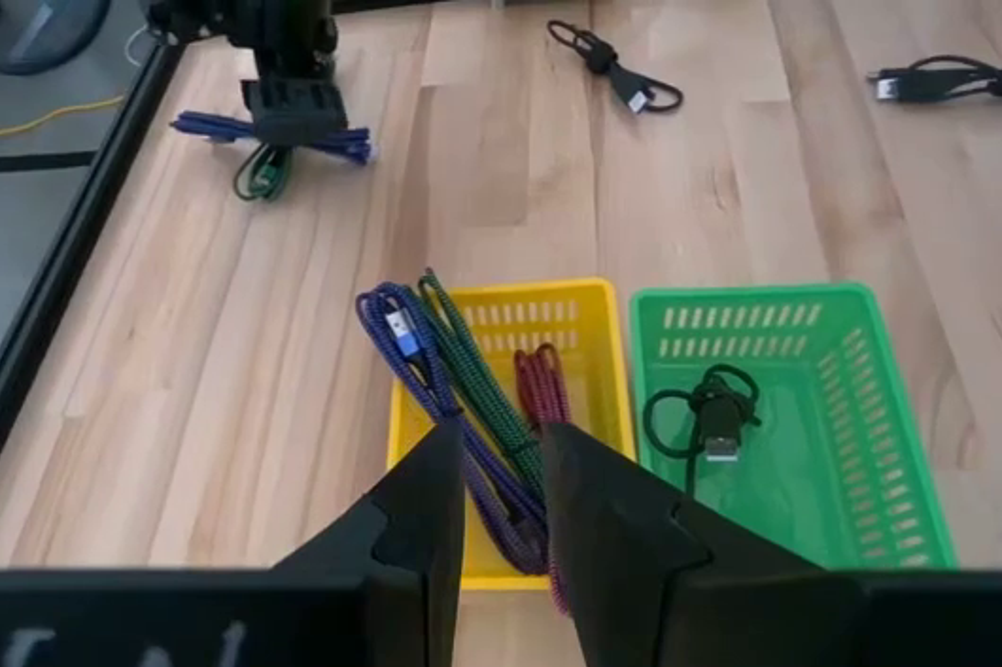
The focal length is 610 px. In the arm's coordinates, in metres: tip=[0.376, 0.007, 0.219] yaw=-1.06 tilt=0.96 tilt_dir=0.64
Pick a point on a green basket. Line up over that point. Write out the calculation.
Green basket: pixel (827, 488)
Where the gripper would land: (557, 643)
Error right in the image ≈ 0.139 m
Error up in the image ≈ 0.066 m
Image right, in the arm's axes = (cos(yaw), sin(yaw)) = (cos(-1.06), sin(-1.06)) = (0.489, -0.872)
Image up, in the arm's axes = (-sin(yaw), cos(yaw)) = (0.872, 0.489)
Move = error right × image right + error up × image up = 0.139 × (0.489, -0.872) + 0.066 × (0.872, 0.489) = (0.126, -0.089) m
New position = tip + move = (0.376, 0.007) + (0.126, -0.089) = (0.502, -0.082) m
Distance to move = √(0.126² + (-0.089)²) = 0.154 m
Lined up before moving (within 0.02 m)? 0.154 ≥ 0.02, so no
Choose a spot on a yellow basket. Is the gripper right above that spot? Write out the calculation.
Yellow basket: pixel (562, 312)
Where the gripper would land: (557, 643)
Error right in the image ≈ 0.019 m
Error up in the image ≈ 0.153 m
Image right, in the arm's axes = (cos(yaw), sin(yaw)) = (cos(-1.06), sin(-1.06)) = (0.489, -0.872)
Image up, in the arm's axes = (-sin(yaw), cos(yaw)) = (0.872, 0.489)
Move = error right × image right + error up × image up = 0.019 × (0.489, -0.872) + 0.153 × (0.872, 0.489) = (0.143, 0.058) m
New position = tip + move = (0.376, 0.007) + (0.143, 0.058) = (0.519, 0.065) m
Distance to move = √(0.143² + 0.058²) = 0.154 m
Lined up (within 0.02 m)? 0.154 ≥ 0.02, so no
